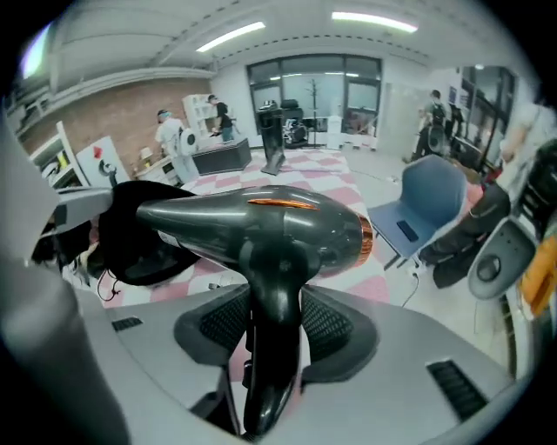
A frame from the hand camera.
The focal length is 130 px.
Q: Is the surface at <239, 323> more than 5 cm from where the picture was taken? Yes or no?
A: yes
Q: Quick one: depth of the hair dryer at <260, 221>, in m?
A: 0.099
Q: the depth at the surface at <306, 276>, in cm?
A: 10.1
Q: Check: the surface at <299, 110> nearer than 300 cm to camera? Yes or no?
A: yes
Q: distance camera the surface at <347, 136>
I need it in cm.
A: 276.2
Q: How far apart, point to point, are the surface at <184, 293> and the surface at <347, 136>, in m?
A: 3.947
